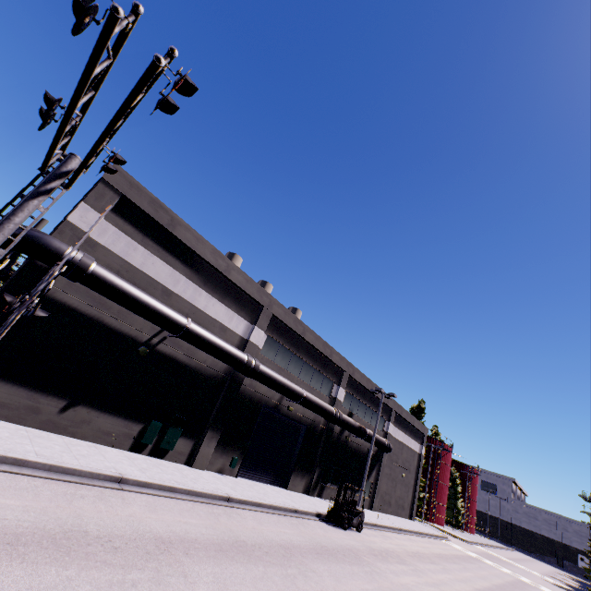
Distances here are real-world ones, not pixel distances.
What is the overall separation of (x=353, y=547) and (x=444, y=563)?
998 centimetres

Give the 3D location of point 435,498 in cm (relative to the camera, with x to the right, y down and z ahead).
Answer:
(2255, 3267, 4762)

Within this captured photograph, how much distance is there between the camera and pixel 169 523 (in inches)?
339

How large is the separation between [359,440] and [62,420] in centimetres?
2413

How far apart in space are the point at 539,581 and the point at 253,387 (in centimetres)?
3721

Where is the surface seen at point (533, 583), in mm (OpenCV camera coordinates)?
(21412, 25903, 26609)

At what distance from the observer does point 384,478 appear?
31453 millimetres

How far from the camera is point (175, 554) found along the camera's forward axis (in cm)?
704

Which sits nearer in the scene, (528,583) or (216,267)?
(216,267)

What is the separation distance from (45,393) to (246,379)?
9.87 metres

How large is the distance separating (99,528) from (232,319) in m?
12.0

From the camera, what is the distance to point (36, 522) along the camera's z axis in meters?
6.10

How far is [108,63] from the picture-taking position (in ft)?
21.1

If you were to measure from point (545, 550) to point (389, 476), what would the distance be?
81762mm

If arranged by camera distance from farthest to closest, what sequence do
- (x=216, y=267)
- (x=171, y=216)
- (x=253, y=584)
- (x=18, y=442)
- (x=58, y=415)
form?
(x=216, y=267) > (x=171, y=216) > (x=58, y=415) > (x=18, y=442) > (x=253, y=584)

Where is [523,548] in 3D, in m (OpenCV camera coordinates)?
(59.60, 66.13, 77.38)

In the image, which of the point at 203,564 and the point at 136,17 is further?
the point at 203,564

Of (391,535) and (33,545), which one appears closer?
(33,545)

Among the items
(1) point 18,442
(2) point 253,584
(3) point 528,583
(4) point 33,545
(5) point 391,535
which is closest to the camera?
(4) point 33,545

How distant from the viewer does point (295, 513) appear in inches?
618

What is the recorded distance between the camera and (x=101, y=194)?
43.0 feet

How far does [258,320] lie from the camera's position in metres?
19.4

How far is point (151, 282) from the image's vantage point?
14.8 metres
